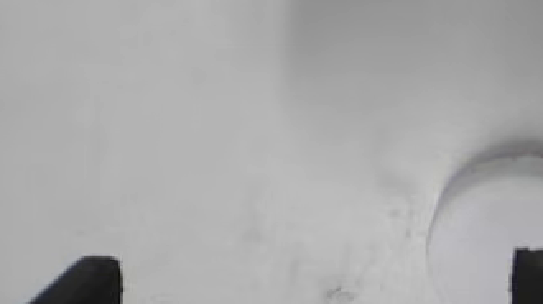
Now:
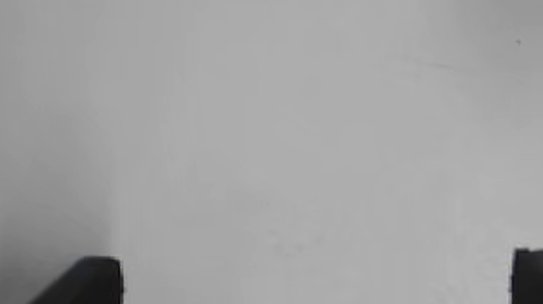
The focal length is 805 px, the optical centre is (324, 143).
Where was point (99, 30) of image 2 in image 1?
out of view
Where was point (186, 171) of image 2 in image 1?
out of view
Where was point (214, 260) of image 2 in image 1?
out of view
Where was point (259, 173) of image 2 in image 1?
out of view
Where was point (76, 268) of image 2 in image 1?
on the gripper
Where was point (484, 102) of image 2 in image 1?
out of view
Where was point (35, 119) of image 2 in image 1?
out of view
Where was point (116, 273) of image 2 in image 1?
on the gripper
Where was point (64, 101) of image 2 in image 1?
out of view
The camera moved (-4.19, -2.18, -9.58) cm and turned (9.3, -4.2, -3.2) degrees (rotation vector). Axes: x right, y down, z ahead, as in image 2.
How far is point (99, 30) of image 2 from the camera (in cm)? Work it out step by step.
Match in image 1: out of view, so can't triangulate
Depth ~ 32.8 cm
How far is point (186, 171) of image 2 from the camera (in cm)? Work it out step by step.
Match in image 1: out of view, so can't triangulate
Depth ~ 31.8 cm
